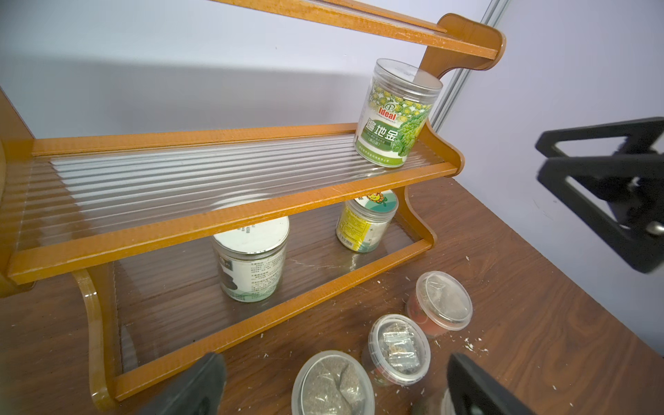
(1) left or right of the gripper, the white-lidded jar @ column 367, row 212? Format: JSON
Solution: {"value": "right"}
